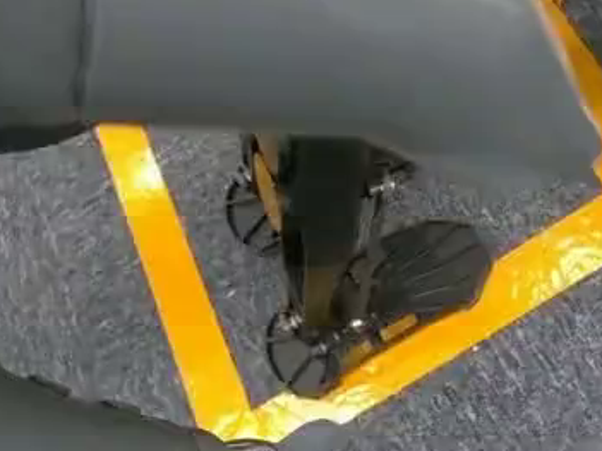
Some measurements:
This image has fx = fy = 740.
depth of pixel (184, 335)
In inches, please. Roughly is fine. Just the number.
34

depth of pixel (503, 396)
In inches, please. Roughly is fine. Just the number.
26

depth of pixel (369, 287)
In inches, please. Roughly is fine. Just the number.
27

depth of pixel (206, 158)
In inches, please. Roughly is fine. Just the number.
37

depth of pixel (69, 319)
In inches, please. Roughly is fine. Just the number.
37

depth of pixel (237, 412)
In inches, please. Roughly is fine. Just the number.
31

